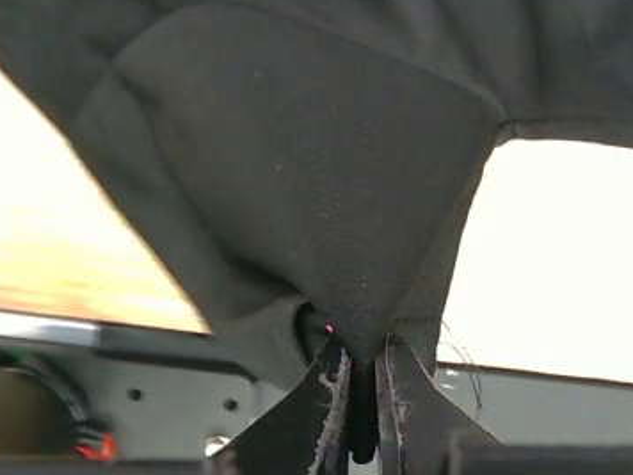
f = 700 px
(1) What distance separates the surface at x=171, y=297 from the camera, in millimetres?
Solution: roughly 297 mm
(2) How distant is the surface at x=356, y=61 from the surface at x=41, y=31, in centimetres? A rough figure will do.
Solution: roughly 12 cm
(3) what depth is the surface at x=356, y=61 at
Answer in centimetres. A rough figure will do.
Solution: roughly 26 cm
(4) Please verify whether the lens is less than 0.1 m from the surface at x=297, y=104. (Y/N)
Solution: N
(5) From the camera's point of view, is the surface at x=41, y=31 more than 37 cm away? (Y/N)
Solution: N
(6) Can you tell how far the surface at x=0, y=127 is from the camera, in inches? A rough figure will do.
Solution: roughly 11 in
